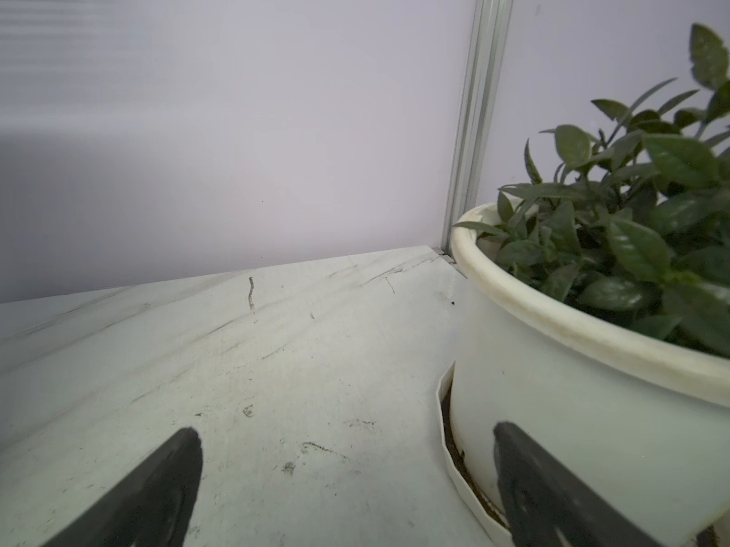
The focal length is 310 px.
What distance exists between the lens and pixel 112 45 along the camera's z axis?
0.29 metres

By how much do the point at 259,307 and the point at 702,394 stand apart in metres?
0.33

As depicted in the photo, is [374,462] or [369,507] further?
[374,462]

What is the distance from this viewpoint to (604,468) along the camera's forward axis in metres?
0.14

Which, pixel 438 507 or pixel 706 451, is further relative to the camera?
pixel 438 507

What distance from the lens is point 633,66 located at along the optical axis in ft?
0.92

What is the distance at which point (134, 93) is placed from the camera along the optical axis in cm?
31.2

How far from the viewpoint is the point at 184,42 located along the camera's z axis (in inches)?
12.13

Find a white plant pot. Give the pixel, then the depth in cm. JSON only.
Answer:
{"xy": [574, 403], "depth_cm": 12.9}

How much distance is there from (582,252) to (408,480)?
162 millimetres

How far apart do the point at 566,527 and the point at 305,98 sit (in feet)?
1.35

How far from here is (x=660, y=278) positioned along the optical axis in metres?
0.12

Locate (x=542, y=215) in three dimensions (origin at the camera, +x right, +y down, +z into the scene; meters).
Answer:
(0.085, -0.026, 0.154)

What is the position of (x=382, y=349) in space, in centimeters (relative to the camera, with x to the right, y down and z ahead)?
(1.5, 6.8, 30.2)

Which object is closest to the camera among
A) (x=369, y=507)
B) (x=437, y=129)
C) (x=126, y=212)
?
(x=369, y=507)

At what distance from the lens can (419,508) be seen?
0.19m

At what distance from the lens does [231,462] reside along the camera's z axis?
20.5cm

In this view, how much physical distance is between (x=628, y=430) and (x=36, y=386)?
1.293 ft
